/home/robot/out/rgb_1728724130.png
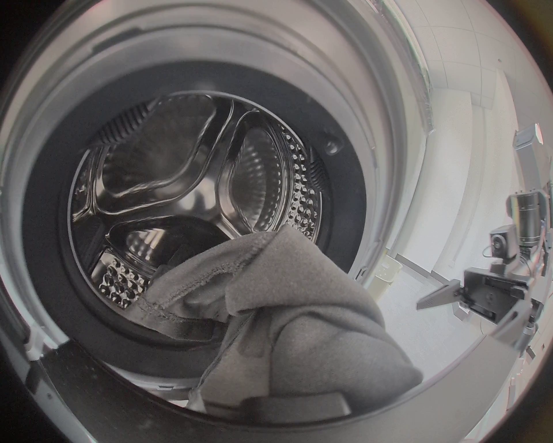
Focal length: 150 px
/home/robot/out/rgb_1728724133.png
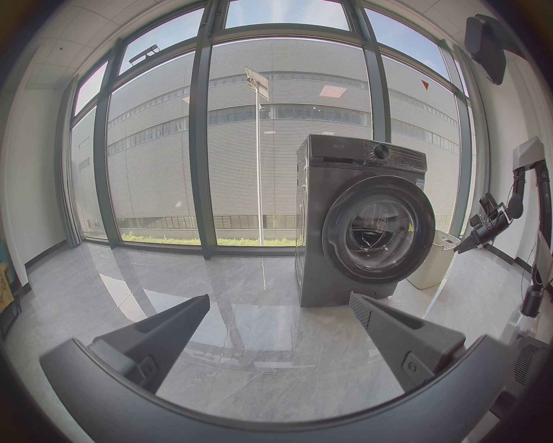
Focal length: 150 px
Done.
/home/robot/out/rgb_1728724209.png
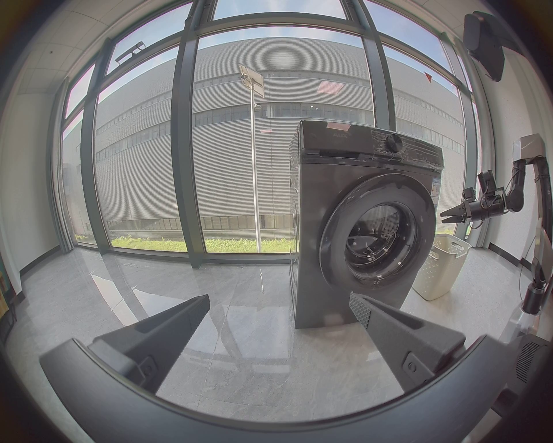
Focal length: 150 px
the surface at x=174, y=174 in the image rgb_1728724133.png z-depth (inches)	45.1
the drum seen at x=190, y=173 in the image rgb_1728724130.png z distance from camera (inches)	11.1
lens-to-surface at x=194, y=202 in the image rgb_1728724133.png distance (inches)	42.4
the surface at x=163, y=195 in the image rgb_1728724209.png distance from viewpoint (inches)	41.8
